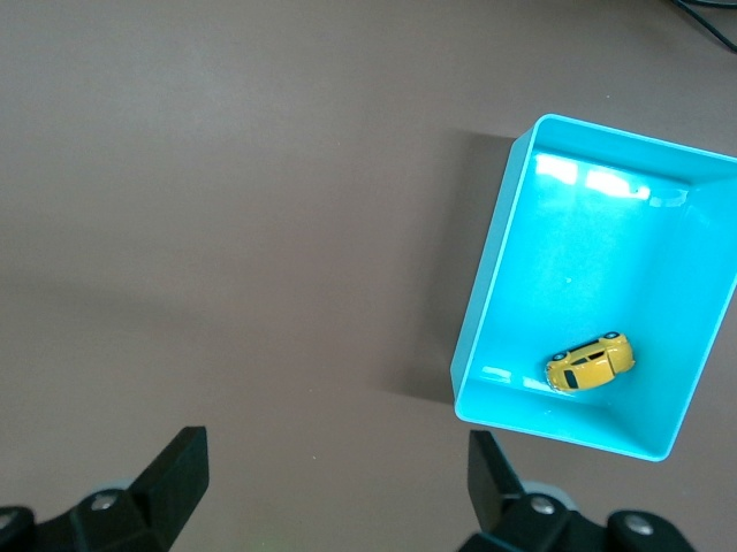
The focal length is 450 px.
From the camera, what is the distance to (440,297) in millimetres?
556

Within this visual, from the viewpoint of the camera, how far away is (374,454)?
593 millimetres

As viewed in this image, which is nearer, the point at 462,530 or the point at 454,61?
the point at 454,61

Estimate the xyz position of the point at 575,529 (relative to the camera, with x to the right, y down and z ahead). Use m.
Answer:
(0.046, 0.057, 0.099)

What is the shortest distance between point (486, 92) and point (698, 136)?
0.849 feet

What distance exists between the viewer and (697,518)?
59.4 centimetres

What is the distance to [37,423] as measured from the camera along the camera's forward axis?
1.954 ft

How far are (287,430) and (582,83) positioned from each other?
0.562m

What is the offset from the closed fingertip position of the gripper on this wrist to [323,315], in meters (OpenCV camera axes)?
(-0.049, -0.012, 0.395)

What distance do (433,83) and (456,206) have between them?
143 mm

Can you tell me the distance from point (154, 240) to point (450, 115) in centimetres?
38.6

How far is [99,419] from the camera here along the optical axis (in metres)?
0.592

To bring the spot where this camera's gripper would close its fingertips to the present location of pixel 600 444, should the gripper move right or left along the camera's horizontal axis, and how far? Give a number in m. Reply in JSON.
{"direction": "right", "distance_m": 0.245}

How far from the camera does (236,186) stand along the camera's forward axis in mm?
530

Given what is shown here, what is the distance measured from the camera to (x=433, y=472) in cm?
59.8

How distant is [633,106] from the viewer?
1.695 feet

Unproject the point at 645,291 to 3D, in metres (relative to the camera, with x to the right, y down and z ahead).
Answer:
(0.341, 0.017, 0.550)

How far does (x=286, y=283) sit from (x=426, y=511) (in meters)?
0.369

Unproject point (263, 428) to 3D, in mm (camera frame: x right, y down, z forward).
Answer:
(-143, 200, 589)

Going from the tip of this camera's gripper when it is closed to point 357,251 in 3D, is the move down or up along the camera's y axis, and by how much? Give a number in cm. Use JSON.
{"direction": "up", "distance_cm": 9.2}

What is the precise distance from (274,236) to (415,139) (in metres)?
0.202

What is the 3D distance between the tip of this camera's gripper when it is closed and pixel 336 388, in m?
0.423

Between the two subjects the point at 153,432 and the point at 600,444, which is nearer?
the point at 600,444

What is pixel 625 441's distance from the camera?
0.478 m
